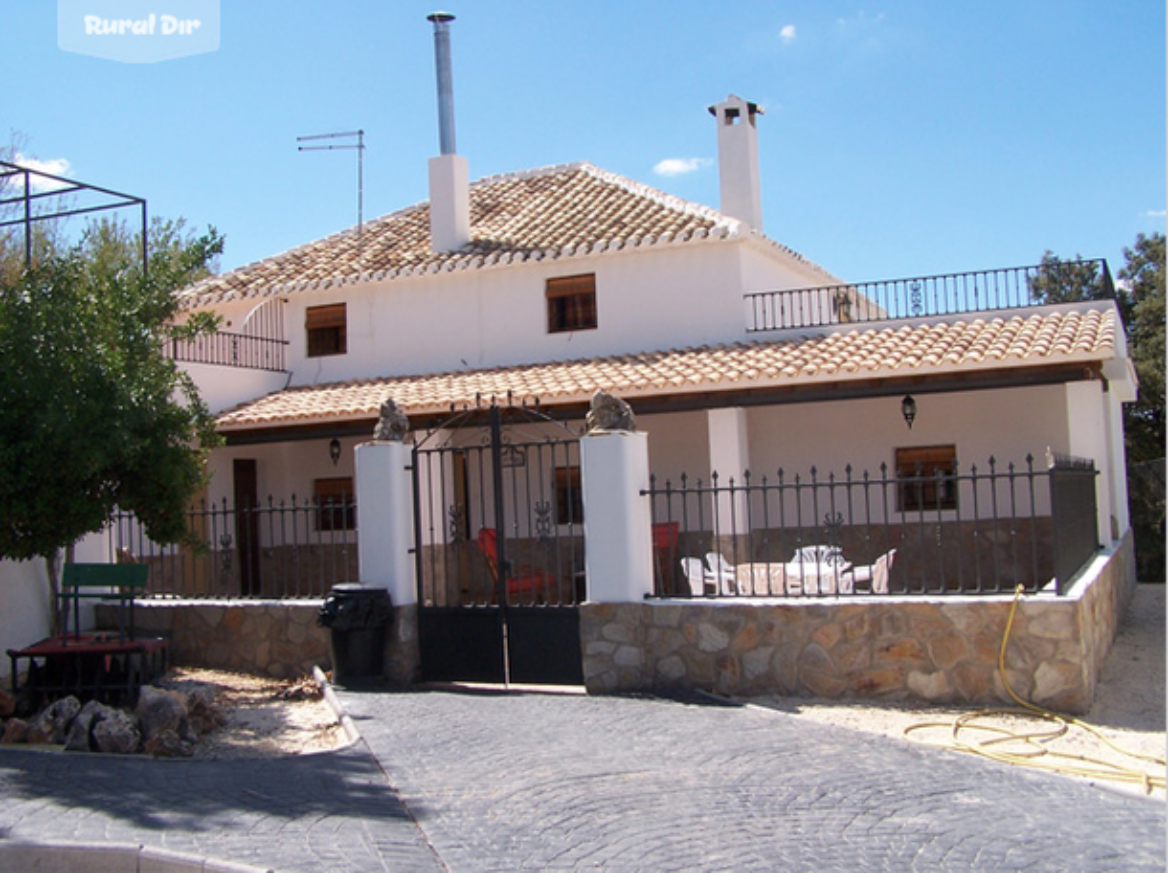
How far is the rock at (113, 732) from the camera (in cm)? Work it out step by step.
Endpoints: (91, 732), (140, 732)
Actual span: about 31.8 cm
Apparent span = 140 - 91 = 49 px
Focal length: about 1150 px
Distance from the camera = focal length * actual span / apparent span = 1150 * 31.8 / 49 = 746.3 cm
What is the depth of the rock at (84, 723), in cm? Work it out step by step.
Endpoints: (97, 701), (77, 751)
Actual span: about 35.9 cm
Apparent span = sqrt((97 - 77)^2 + (751 - 701)^2) = 54 px
Distance from the camera = focal length * actual span / apparent span = 1150 * 35.9 / 54 = 764.5 cm
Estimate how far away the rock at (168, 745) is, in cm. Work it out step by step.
Endpoints: (142, 745), (193, 745)
Actual span: about 33.6 cm
Apparent span = 193 - 142 = 51 px
Distance from the camera = focal length * actual span / apparent span = 1150 * 33.6 / 51 = 757.6 cm
